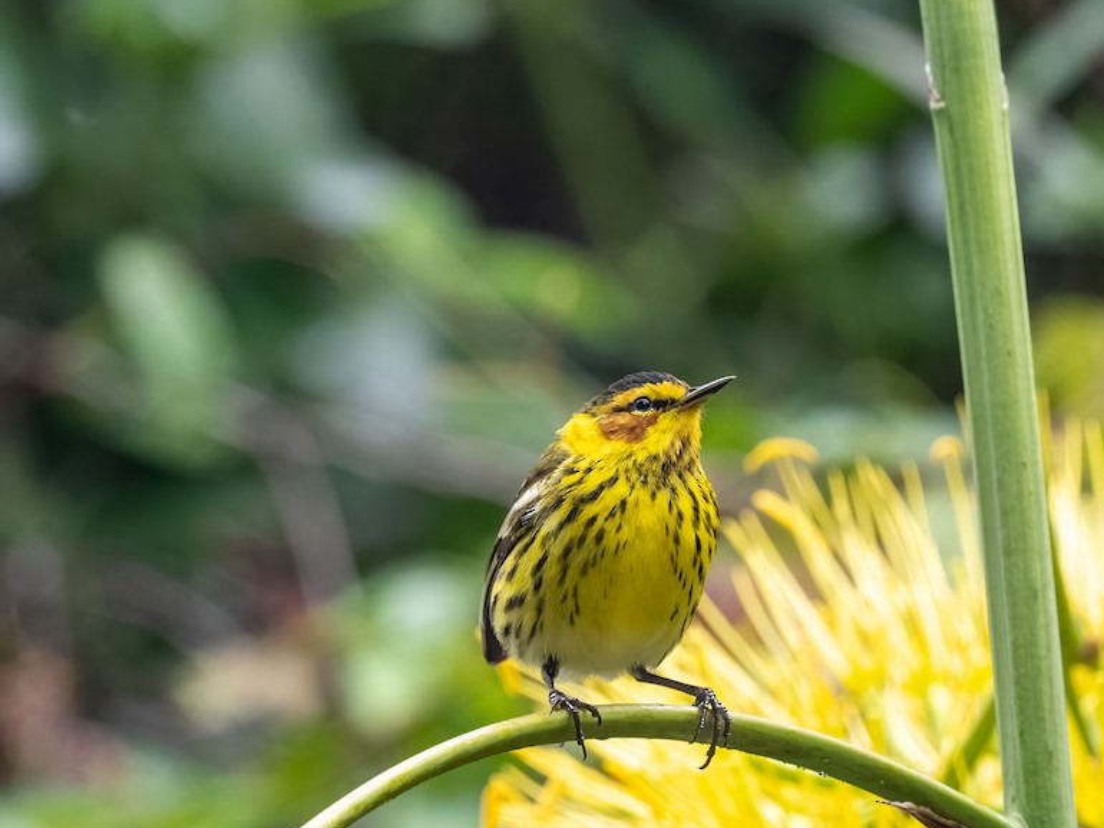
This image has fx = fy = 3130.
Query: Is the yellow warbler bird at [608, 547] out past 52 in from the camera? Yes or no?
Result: no
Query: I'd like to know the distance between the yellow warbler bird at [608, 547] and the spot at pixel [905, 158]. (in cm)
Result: 76.2 cm
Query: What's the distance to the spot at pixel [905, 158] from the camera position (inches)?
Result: 58.9 in
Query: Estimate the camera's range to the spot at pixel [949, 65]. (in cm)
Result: 61.3 cm
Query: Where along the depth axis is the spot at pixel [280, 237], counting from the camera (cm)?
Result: 145.0 cm
